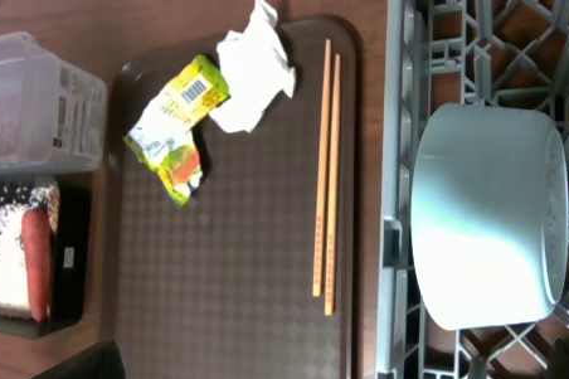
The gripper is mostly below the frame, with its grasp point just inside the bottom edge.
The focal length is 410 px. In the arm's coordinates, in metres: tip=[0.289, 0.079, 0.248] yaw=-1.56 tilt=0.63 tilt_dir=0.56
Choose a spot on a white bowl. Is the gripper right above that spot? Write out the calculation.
White bowl: at (490, 169)
Going straight down, the gripper lands at: (452, 296)
Gap right in the image ≈ 0.034 m
Gap up in the image ≈ 0.064 m
Image right, in the arm's axes = (cos(yaw), sin(yaw)) = (cos(-1.56), sin(-1.56)) = (0.011, -1.000)
Image up, in the arm's axes = (-sin(yaw), cos(yaw)) = (1.000, 0.011)
Move = gap right × image right + gap up × image up = 0.034 × (0.011, -1.000) + 0.064 × (1.000, 0.011) = (0.064, -0.033) m
New position = tip + move = (0.289, 0.079) + (0.064, -0.033) = (0.353, 0.046) m
Length of the move = √(0.064² + (-0.033)²) = 0.072 m
Lined up (within 0.02 m)? 0.072 ≥ 0.02, so no
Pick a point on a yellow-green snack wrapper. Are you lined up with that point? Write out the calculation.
Yellow-green snack wrapper: at (194, 93)
Going straight down, the gripper lands at: (452, 296)
Gap right in the image ≈ -0.250 m
Gap up in the image ≈ 0.200 m
Image right, in the arm's axes = (cos(yaw), sin(yaw)) = (cos(-1.56), sin(-1.56)) = (0.011, -1.000)
Image up, in the arm's axes = (-sin(yaw), cos(yaw)) = (1.000, 0.011)
Move = gap right × image right + gap up × image up = -0.250 × (0.011, -1.000) + 0.200 × (1.000, 0.011) = (0.197, 0.252) m
New position = tip + move = (0.289, 0.079) + (0.197, 0.252) = (0.486, 0.331) m
Length of the move = √(0.197² + 0.252²) = 0.320 m
Lined up (within 0.02 m)? 0.320 ≥ 0.02, so no
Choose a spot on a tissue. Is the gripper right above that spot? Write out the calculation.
Tissue: at (252, 58)
Going straight down, the gripper lands at: (452, 296)
Gap right in the image ≈ -0.179 m
Gap up in the image ≈ 0.222 m
Image right, in the arm's axes = (cos(yaw), sin(yaw)) = (cos(-1.56), sin(-1.56)) = (0.011, -1.000)
Image up, in the arm's axes = (-sin(yaw), cos(yaw)) = (1.000, 0.011)
Move = gap right × image right + gap up × image up = -0.179 × (0.011, -1.000) + 0.222 × (1.000, 0.011) = (0.220, 0.181) m
New position = tip + move = (0.289, 0.079) + (0.220, 0.181) = (0.509, 0.260) m
Length of the move = √(0.220² + 0.181²) = 0.285 m
Lined up (within 0.02 m)? 0.285 ≥ 0.02, so no
